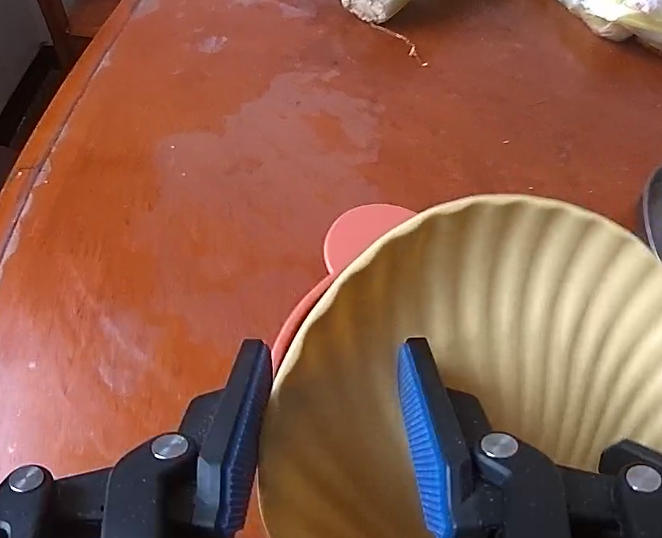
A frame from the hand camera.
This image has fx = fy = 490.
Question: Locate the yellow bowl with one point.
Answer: <512, 348>

